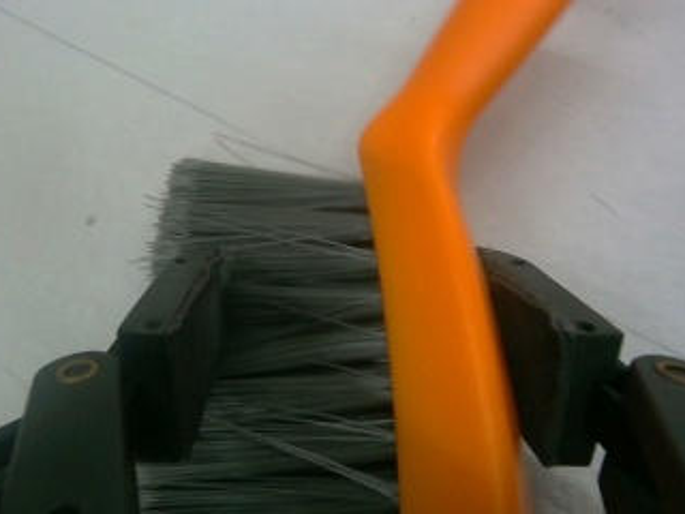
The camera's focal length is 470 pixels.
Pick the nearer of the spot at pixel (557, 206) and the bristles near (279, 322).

bristles near (279, 322)

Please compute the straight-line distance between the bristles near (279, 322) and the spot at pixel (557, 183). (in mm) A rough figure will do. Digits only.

79

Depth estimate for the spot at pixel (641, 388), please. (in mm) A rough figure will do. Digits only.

64

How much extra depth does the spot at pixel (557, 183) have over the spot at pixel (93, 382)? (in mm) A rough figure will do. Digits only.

62

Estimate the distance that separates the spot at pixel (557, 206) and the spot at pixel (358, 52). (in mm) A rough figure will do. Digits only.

75

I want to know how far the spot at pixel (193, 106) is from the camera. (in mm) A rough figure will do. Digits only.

144

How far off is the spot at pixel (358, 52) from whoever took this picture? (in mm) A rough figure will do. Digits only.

146

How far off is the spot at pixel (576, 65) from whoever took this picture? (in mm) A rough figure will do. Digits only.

135

